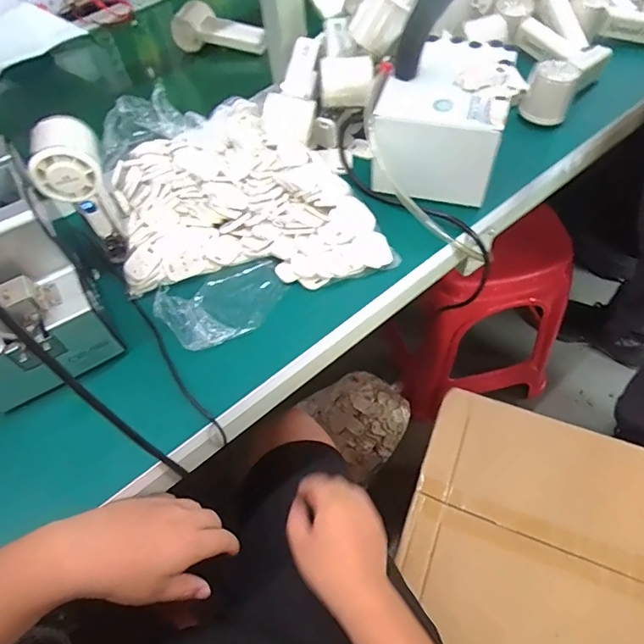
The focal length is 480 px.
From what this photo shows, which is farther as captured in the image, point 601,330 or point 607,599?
point 601,330

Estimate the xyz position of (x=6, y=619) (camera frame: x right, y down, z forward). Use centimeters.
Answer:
(-21.4, 20.2, 32.8)

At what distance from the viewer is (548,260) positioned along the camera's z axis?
0.848 meters

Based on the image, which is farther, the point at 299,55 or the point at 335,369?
the point at 335,369

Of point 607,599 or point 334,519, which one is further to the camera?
point 607,599

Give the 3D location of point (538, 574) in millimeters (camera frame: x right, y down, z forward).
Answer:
(288, 335, 643)

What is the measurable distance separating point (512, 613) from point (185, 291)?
0.590 m

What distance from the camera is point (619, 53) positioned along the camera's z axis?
69.6 centimetres

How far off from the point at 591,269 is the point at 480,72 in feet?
2.597

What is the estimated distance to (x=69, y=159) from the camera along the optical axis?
0.422 meters

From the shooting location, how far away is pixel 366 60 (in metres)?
0.551

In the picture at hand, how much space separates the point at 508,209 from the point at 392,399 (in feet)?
1.984

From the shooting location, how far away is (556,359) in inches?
46.74

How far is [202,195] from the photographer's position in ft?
1.737

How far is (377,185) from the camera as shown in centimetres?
53.2

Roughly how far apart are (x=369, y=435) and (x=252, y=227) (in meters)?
0.627

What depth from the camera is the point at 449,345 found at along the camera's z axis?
3.297 feet

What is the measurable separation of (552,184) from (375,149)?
0.245 metres

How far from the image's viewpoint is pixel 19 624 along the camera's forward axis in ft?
1.093

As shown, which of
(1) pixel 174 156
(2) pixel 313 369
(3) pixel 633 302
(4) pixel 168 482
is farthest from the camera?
(3) pixel 633 302

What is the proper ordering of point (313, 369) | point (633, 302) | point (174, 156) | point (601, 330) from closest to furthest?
point (313, 369)
point (174, 156)
point (633, 302)
point (601, 330)

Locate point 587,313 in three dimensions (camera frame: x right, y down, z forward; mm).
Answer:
(658, -22, 1197)

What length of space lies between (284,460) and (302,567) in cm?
17.9
